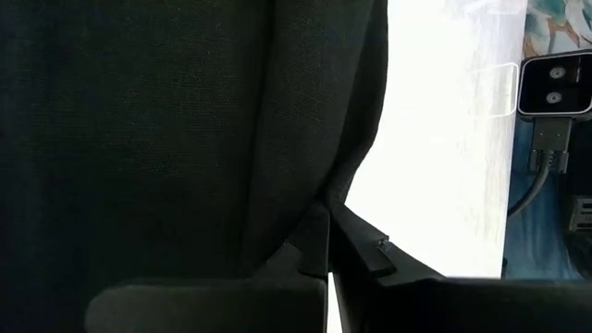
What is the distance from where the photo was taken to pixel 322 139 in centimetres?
11.9

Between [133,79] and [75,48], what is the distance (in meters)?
0.02

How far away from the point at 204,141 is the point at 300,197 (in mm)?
41

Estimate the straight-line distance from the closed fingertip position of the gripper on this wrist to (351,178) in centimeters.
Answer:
3.0

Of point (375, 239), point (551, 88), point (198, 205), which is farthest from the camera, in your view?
point (551, 88)

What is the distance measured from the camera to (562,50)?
0.22 metres

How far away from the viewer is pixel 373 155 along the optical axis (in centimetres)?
14.0

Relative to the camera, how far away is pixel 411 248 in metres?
0.17

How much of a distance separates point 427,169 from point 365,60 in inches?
2.91

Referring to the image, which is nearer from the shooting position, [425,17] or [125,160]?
[125,160]

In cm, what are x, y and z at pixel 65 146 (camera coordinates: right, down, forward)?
(-6.8, -0.7, 8.7)

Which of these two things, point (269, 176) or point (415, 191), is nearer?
point (269, 176)

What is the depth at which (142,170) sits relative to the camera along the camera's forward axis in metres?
0.10

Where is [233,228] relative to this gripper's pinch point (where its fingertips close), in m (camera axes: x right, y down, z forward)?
(-0.035, 0.003, 0.004)

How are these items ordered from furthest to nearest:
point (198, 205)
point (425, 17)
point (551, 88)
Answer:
point (551, 88) > point (425, 17) > point (198, 205)

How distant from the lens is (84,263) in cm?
9.2

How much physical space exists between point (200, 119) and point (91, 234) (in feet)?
0.16

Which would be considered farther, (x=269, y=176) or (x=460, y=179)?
(x=460, y=179)

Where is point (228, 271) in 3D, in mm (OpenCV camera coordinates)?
(-27, 39, 114)

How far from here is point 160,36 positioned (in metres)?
0.10

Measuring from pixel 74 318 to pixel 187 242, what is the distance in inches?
1.53

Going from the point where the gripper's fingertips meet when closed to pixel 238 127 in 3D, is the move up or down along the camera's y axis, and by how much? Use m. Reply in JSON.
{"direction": "up", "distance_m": 0.035}

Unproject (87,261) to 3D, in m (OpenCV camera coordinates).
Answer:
(-0.066, 0.029, 0.092)

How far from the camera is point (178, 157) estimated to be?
10.2 centimetres

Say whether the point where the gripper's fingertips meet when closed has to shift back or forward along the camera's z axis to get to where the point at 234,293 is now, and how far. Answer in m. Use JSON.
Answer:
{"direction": "back", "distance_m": 0.074}

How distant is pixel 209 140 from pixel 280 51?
0.04 metres

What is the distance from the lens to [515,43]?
220 mm
